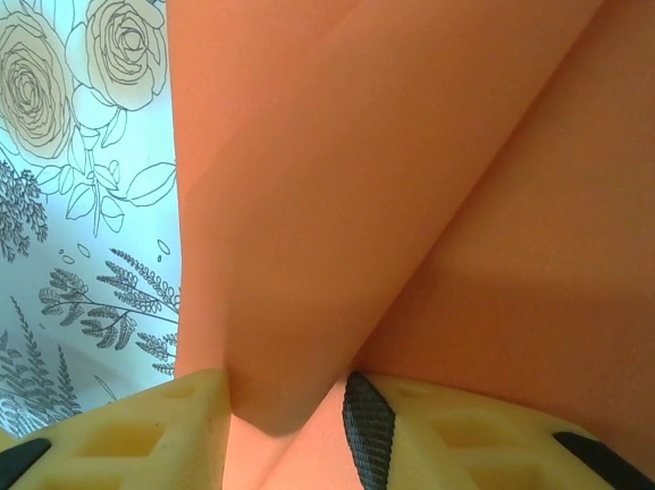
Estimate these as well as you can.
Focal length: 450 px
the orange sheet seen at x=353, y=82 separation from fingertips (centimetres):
6.2
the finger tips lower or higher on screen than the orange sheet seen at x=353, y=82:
lower
